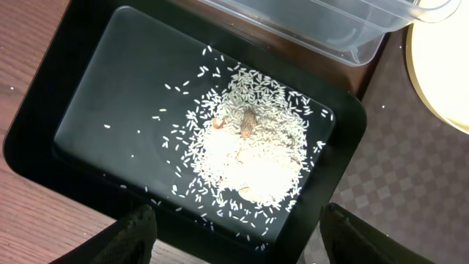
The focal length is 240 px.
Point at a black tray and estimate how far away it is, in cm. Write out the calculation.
Pixel: (70, 177)
Edges: (43, 64), (328, 200)
Apparent size = √((328 - 43)² + (200 - 64)²) = 316 px
True size ≈ 27.2 cm
Distance from the camera = focal length · true size / apparent size = 240 · 27.2 / 316 = 20.7 cm
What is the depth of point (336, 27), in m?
0.23
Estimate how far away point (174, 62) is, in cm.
23.5
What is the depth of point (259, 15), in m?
0.23
